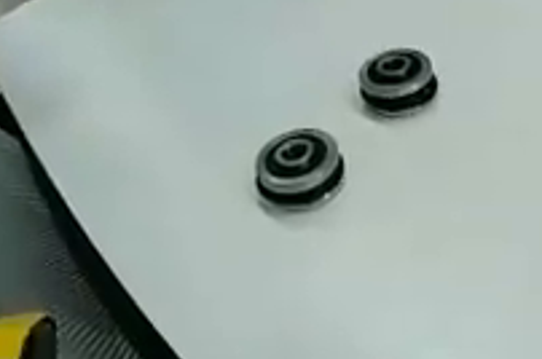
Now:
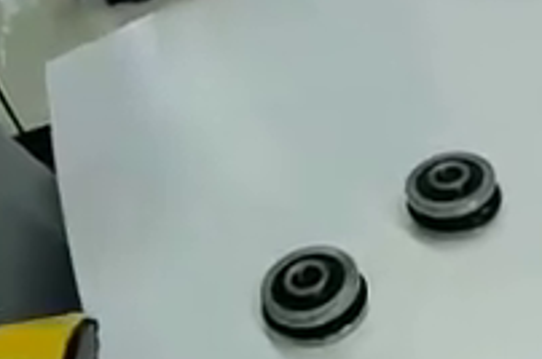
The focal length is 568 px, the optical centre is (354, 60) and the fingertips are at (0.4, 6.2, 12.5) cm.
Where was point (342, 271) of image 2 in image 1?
[323, 147]
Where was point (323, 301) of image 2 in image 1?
[309, 170]
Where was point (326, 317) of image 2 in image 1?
[313, 183]
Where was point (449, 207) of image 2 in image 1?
[395, 89]
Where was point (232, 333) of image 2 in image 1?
[229, 212]
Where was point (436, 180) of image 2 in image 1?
[383, 69]
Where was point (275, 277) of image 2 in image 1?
[267, 153]
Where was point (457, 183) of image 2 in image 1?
[401, 71]
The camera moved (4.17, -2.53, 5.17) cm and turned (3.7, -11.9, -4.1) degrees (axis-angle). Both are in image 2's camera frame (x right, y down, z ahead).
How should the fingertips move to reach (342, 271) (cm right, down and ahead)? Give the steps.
In image 1: (323, 147)
Lens distortion: small
With the camera's turn undone = (323, 147) rotated by (-3.7, 11.9, 4.1) degrees = (434, 188)
Shift in x = 434 - 342 = 92 px
Pixels from centre = 434 - 354 = 80 px
Depth = (focal length * move right - pixels from centre * move ahead) / shift = (568 * 4.17 - 80 * 5.17) / 92 = (2368.56 - 413.6) / 92 = 1954.96 / 92 = 21.2 cm
Right of the camera ~ -0.5 cm
Down from the camera ~ 8.4 cm
From the fingertips = (right, down, depth) - fingertips = (-0.5, 8.4, 21.2) - (0.4, 6.2, 12.5) = (-0.9, 2.2, 8.7) cm
Is that point where the fingertips would close? no
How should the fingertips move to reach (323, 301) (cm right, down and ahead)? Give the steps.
In image 1: (309, 170)
Lens distortion: large, but it has little effect on this depth
With the camera's turn undone = (309, 170) rotated by (-3.7, 11.9, 4.1) degrees = (418, 210)
Shift in x = 418 - 323 = 95 px
Pixels from centre = 418 - 354 = 64 px
Depth = (focal length * move right - pixels from centre * move ahead) / shift = (568 * 4.17 - 64 * 5.17) / 95 = (2368.56 - 330.88) / 95 = 2037.68 / 95 = 21.4 cm
Right of the camera ~ -1.2 cm
Down from the camera ~ 9.8 cm
From the fingertips = (right, down, depth) - fingertips = (-1.2, 9.8, 21.4) - (0.4, 6.2, 12.5) = (-1.6, 3.6, 8.9) cm
Is that point where the fingertips would close? no
